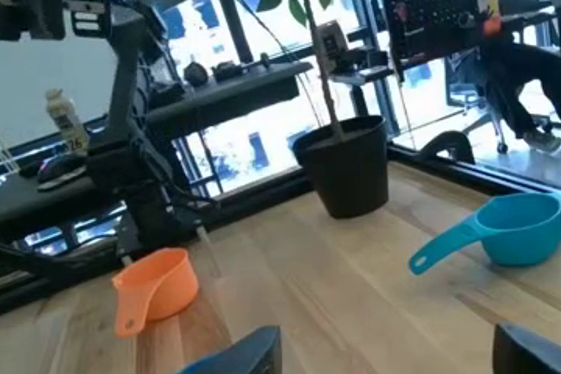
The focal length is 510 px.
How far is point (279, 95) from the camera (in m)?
1.19
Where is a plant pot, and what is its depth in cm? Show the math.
Pixel: (345, 165)
Edges: (310, 181), (386, 157)
Apparent size = sqrt((386 - 310)^2 + (181 - 157)^2) = 80 px
Real size ≈ 9.7 cm
Depth = focal length * real size / apparent size = 510 * 9.7 / 80 = 61.8 cm
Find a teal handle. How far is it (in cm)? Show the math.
Pixel: (466, 232)
Edges: (410, 265), (481, 225)
Apparent size = sqrt((481 - 410)^2 + (265 - 225)^2) = 81 px
Real size ≈ 6.7 cm
Depth = focal length * real size / apparent size = 510 * 6.7 / 81 = 42.2 cm
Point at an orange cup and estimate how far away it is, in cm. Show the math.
Pixel: (155, 282)
Edges: (118, 307), (191, 269)
Apparent size = sqrt((191 - 118)^2 + (307 - 269)^2) = 82 px
Real size ≈ 8.2 cm
Depth = focal length * real size / apparent size = 510 * 8.2 / 82 = 51.0 cm
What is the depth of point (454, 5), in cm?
219.1
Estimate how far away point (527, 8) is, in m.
2.37
